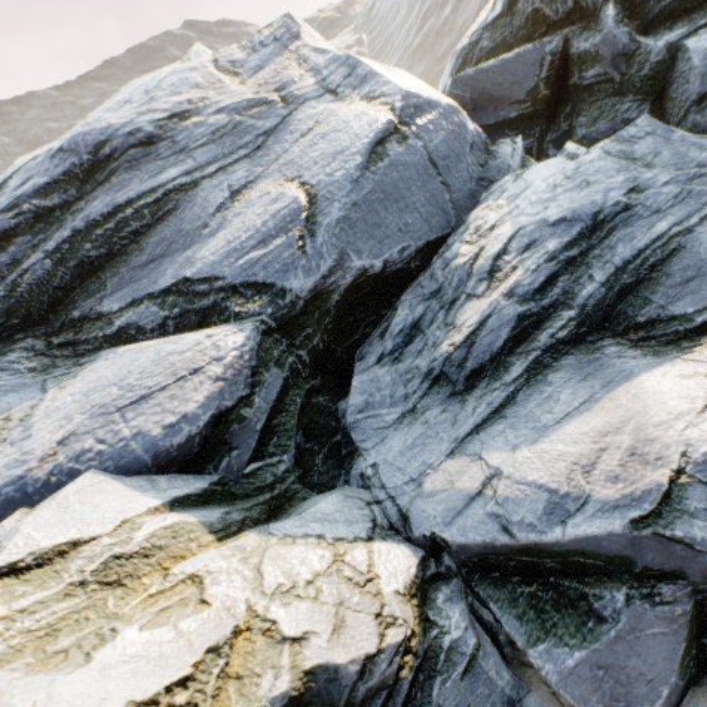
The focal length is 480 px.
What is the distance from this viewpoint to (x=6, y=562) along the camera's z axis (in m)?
3.68

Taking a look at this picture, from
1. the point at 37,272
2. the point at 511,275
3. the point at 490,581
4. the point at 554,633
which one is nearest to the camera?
the point at 554,633

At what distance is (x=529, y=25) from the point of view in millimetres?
11719

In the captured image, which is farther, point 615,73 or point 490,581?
point 615,73

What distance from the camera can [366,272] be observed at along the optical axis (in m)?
6.86

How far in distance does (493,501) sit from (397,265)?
403 cm

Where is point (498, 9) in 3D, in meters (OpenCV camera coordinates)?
(3.93, -9.12, 12.97)

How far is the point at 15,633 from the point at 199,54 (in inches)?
527

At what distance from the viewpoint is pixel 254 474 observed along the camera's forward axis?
5737 millimetres

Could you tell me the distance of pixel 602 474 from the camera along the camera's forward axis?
12.4ft

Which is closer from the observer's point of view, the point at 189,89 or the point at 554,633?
the point at 554,633

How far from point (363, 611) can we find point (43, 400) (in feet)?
18.2

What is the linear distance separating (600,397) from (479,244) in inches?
127

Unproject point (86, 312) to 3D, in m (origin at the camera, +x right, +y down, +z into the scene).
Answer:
(-4.54, -0.66, 8.76)

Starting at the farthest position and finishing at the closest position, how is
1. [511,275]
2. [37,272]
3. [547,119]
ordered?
[547,119], [37,272], [511,275]

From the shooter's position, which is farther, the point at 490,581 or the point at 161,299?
the point at 161,299

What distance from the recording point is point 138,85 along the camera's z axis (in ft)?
42.1

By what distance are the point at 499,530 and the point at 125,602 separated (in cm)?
310

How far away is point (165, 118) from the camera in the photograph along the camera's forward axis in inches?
414

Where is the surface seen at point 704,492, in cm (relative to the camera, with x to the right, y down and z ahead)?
(266, 105, 330)

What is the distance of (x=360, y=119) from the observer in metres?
8.34

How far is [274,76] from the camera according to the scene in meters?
10.9

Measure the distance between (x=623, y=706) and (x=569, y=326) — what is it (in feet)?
12.0
